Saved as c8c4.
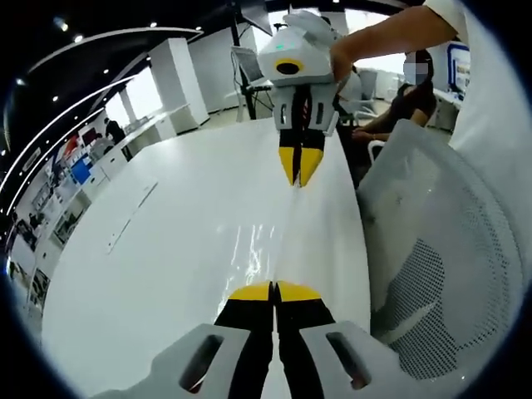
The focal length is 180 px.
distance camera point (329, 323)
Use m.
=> 0.06 meters
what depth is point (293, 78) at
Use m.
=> 0.16 meters
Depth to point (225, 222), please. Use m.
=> 0.32 meters
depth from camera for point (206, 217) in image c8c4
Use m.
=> 0.34 meters
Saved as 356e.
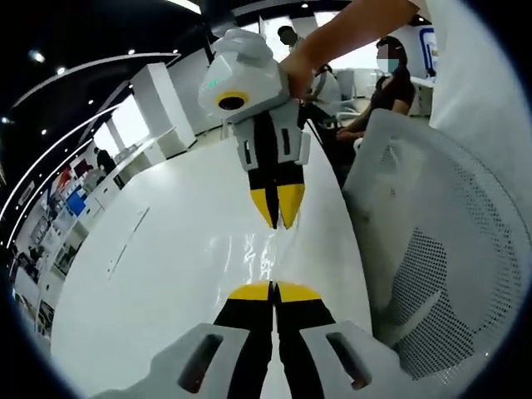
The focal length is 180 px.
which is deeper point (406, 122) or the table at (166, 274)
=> the table at (166, 274)
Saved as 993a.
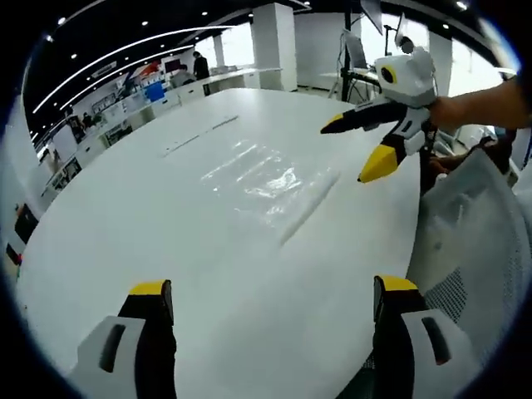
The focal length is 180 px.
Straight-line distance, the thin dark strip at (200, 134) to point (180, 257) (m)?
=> 0.41 meters
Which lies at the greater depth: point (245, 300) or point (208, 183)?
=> point (208, 183)
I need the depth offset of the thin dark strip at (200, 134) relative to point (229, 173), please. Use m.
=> 0.16 meters
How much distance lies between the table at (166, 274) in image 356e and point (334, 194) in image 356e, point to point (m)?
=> 0.36 meters
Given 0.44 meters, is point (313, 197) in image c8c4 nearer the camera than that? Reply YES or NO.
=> YES
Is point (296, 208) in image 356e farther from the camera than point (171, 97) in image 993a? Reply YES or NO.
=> NO
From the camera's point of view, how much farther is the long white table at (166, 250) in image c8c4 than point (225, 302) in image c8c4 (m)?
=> 0.09 meters
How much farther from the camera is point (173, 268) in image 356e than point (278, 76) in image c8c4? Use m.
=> 0.12 meters
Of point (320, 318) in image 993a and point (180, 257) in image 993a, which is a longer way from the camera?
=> point (180, 257) in image 993a
